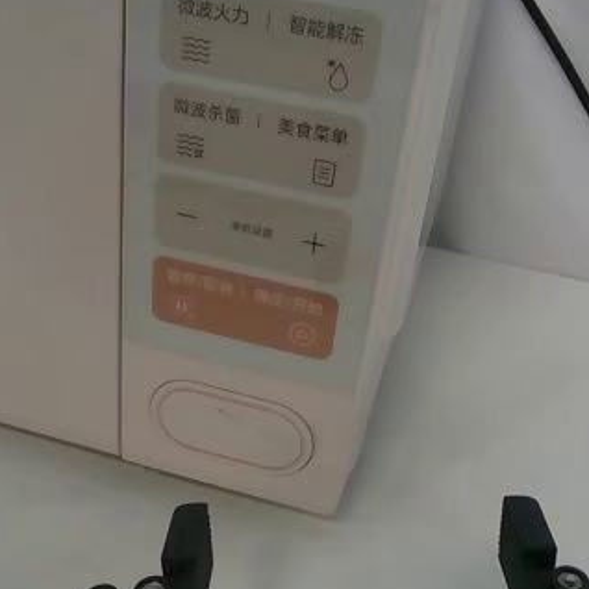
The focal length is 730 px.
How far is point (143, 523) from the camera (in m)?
0.257
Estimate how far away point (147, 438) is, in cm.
25.6
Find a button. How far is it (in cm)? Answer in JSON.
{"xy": [208, 419], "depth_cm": 24.6}
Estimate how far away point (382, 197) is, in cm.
19.8
